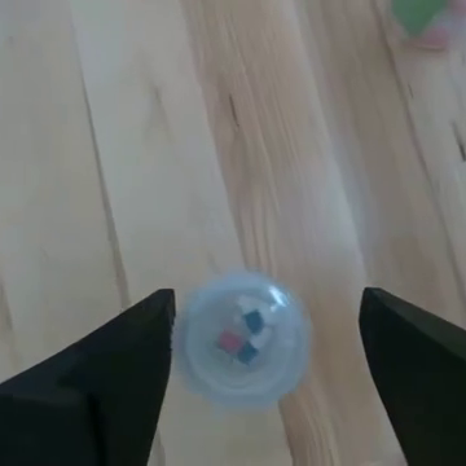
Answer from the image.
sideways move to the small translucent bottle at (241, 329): left 7 mm
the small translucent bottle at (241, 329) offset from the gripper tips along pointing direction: 28 mm
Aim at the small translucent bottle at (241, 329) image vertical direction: down
